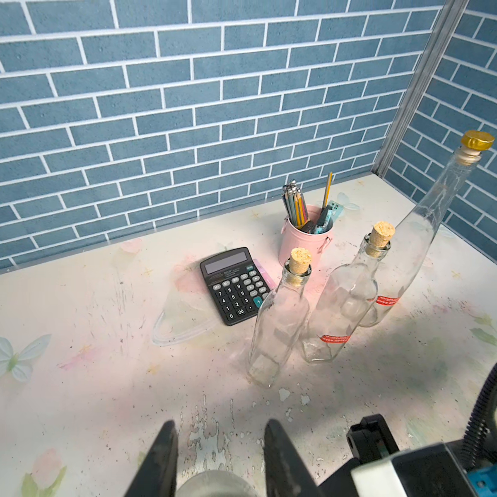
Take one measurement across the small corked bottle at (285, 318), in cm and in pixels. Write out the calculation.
Actual size ≈ 6.0 cm
Edges: (261, 306), (302, 327)
Apparent size = √((302 − 261)² + (327 − 306)²) = 46 px
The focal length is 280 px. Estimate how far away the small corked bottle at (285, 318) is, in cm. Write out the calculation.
Distance from the camera = focal length × actual size / apparent size = 280 × 6.0 / 46 = 36.5 cm
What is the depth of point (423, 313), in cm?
57.5
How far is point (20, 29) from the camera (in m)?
0.406
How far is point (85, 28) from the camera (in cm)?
43.5
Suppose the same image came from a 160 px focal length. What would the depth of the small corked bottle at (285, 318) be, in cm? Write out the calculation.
Distance from the camera = focal length × actual size / apparent size = 160 × 6.0 / 46 = 20.9 cm
